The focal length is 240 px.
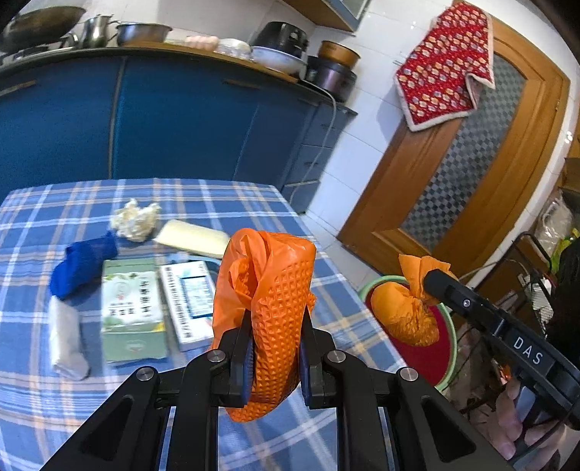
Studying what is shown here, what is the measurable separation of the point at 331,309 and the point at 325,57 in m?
1.248

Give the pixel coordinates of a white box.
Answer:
[189,298]

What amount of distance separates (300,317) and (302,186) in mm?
1322

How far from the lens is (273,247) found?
9.3 cm

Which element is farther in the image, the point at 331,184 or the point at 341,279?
the point at 331,184

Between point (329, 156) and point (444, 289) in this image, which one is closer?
point (444, 289)

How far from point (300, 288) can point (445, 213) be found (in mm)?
1343

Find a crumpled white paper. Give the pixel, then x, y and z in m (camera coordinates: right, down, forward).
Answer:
(135, 219), at (-0.167, -0.019, 0.217)

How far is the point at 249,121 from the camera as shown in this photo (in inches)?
28.99

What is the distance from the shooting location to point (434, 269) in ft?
0.472

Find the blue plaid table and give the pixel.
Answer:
[91,406]

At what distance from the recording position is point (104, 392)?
0.366 feet

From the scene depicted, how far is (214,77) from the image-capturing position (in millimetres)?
518

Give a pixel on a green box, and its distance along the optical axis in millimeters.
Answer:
(132, 317), 156 millimeters

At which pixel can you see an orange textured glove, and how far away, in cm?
(273, 294), 8.4 cm

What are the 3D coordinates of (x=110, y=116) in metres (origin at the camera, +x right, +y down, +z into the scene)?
(-0.399, -0.280, 0.369)

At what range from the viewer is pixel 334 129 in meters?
1.227

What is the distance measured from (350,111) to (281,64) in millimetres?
649

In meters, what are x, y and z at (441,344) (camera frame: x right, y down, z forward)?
(0.315, 0.216, 0.372)

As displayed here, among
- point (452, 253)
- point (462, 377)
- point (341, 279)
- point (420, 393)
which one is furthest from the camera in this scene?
point (452, 253)

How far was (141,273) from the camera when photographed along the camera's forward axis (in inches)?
7.50

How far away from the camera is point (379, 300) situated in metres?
0.157

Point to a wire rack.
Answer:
(533,279)
